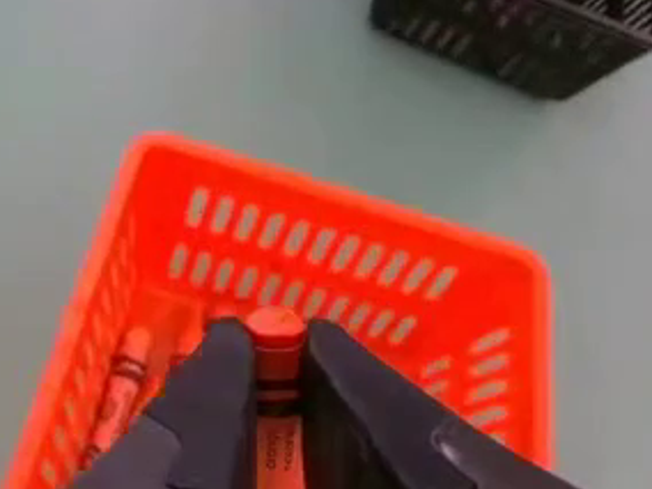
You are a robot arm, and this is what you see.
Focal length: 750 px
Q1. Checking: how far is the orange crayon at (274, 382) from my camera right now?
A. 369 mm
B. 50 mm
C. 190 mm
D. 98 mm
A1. D

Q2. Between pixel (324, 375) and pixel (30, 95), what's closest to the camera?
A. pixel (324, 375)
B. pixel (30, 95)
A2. A

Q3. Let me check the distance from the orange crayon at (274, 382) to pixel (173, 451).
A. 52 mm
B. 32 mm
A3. B

